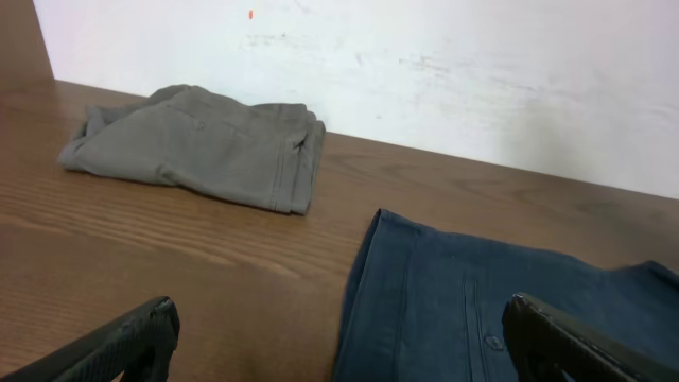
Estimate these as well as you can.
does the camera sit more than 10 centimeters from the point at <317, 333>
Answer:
Yes.
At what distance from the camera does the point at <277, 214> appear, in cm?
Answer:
38.7 centimeters.
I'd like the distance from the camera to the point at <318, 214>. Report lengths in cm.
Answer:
40.0 centimeters.
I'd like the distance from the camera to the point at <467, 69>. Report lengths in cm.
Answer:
52.2 centimeters.
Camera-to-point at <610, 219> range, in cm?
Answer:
51.2 centimeters.
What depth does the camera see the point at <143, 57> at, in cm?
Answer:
55.2 centimeters.
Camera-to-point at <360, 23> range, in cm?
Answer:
50.0 centimeters.
